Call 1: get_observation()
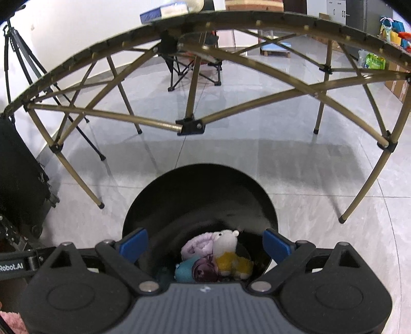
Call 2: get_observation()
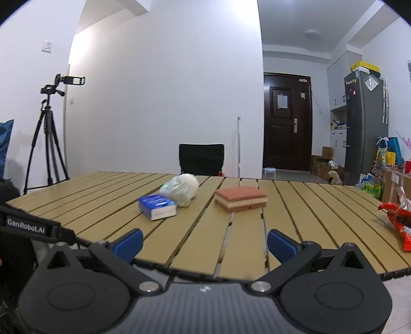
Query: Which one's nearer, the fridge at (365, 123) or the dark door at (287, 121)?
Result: the fridge
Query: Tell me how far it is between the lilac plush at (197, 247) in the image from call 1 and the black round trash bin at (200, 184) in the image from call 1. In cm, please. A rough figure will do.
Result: 19 cm
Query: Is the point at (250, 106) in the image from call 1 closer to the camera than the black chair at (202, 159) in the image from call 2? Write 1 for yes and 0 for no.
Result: 1
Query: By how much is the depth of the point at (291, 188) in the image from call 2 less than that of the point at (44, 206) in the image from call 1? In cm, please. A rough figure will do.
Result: 10 cm
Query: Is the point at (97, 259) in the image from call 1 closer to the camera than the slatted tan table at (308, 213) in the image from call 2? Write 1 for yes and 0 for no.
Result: 1
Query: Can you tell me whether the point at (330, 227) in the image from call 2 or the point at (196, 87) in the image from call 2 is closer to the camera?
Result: the point at (330, 227) in the image from call 2
